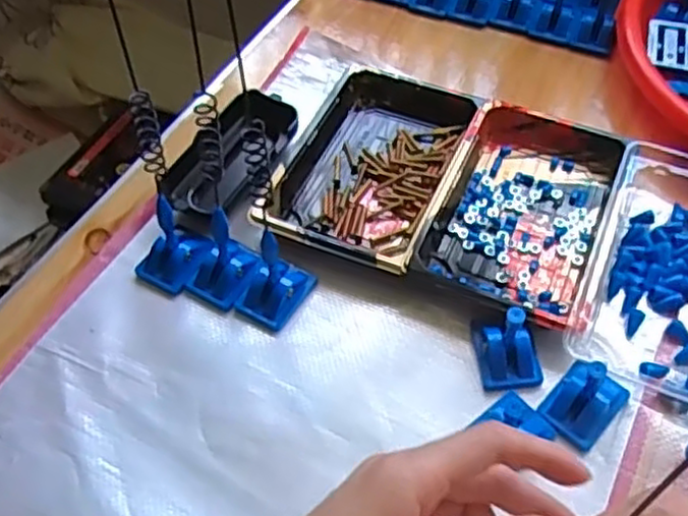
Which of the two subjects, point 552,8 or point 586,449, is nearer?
point 586,449

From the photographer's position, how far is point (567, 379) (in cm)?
40.5

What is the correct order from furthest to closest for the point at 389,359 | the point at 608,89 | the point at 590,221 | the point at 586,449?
the point at 608,89, the point at 590,221, the point at 389,359, the point at 586,449

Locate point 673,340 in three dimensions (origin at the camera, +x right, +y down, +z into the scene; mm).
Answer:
(194, 48, 427)

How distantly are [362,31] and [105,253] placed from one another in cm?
29.7

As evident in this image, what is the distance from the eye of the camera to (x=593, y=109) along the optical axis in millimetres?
564

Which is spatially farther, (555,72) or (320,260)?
(555,72)

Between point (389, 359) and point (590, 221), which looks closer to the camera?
point (389, 359)

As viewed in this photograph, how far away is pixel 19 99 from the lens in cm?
116.7

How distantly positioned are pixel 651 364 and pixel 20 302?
1.246 ft

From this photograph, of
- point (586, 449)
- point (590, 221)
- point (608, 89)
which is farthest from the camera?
point (608, 89)

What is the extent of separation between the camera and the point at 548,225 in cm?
47.7

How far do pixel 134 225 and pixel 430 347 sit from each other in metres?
0.21

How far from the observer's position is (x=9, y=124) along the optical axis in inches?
46.34

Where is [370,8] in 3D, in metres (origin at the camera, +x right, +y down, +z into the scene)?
(0.024, -0.219, 0.637)

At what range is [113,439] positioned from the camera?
0.41 metres

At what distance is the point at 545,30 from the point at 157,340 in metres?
0.39

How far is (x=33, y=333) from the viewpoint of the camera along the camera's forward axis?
45.3 cm

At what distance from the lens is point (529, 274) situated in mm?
456

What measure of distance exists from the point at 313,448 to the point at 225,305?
107mm

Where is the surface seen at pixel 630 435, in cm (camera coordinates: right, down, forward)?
(15.5, 9.5, 39.5)

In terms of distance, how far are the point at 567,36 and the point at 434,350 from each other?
1.019ft

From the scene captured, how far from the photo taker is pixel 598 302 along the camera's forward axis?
441 millimetres
